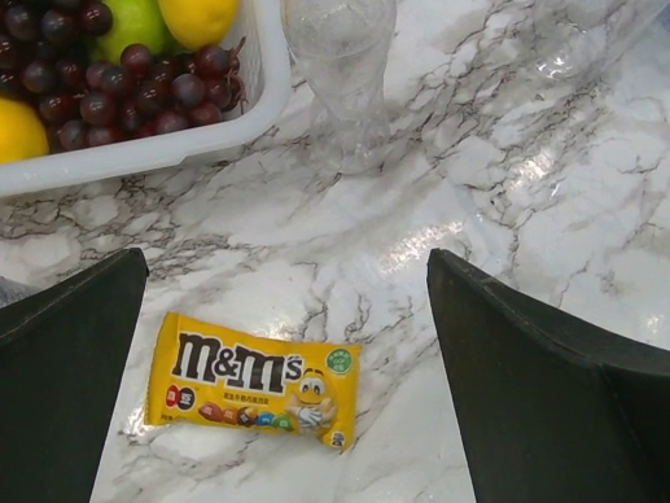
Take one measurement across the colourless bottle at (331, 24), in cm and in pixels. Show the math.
Actual size ~ 5.2 cm
Opposite edges: (284, 28), (396, 20)
Apparent size = sqrt((396 - 284)**2 + (28 - 20)**2) = 112 px
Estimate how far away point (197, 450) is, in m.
0.303
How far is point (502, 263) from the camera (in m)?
0.337
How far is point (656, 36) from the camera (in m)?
0.391
